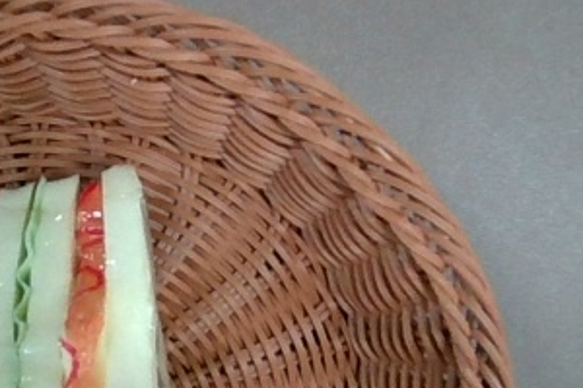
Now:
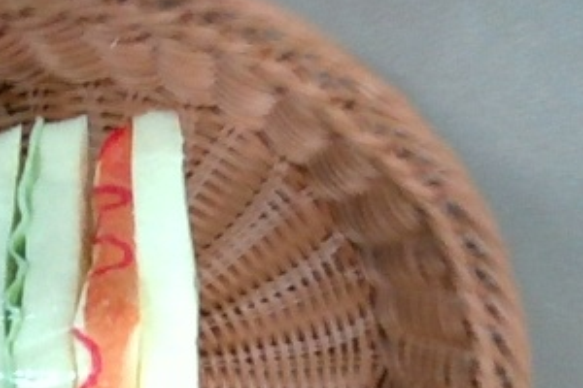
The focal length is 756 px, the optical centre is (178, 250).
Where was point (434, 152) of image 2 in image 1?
[443, 219]
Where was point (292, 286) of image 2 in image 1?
[279, 350]
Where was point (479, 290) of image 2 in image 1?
[477, 364]
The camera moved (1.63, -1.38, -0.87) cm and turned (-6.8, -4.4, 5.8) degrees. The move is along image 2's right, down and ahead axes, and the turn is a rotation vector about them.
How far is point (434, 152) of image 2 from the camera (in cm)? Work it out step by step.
In image 1: (443, 219)
Lens distortion: small
Without the rotation = (443, 219) rotated by (6.8, 4.4, -5.8) degrees = (505, 95)
Parallax in x = 505 − 434 = 71 px
Pixels from centre = 505 − 178 = 327 px
Depth = (focal length × move right − pixels from centre × move ahead) / parallax = (756 × 1.63 − 327 × (-0.87)) / 71 = (1232.28 − (-284.49)) / 71 = 1516.77 / 71 = 21.4 cm
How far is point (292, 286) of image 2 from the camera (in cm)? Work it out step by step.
In image 1: (279, 350)
Lens distortion: small
Without the rotation = (279, 350) rotated by (6.8, 4.4, -5.8) degrees = (343, 247)
Parallax in x = 343 − 292 = 51 px
Pixels from centre = 343 − 178 = 165 px
Depth = (focal length × move right − pixels from centre × move ahead) / parallax = (756 × 1.63 − 165 × (-0.87)) / 51 = (1232.28 − (-143.55)) / 51 = 1375.83 / 51 = 27.0 cm
